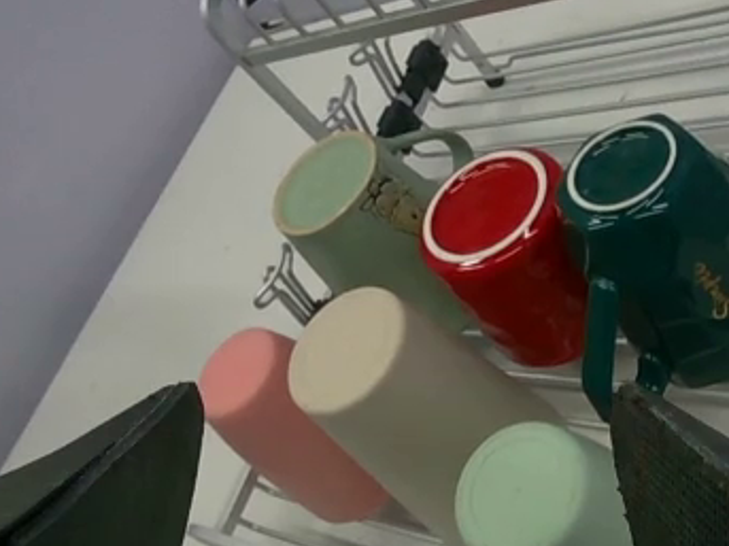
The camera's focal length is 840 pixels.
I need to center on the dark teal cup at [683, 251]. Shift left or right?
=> right
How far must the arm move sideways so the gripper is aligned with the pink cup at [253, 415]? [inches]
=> left by 2.9
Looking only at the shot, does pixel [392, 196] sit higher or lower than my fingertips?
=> Higher
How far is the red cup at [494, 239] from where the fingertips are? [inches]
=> 9.7
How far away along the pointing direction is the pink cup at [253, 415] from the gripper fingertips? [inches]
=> 4.7
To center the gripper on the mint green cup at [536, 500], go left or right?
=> right
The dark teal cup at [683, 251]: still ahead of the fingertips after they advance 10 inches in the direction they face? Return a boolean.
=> False
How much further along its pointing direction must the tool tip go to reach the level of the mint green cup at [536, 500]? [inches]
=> 1.4
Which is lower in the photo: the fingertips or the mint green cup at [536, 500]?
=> The mint green cup at [536, 500]
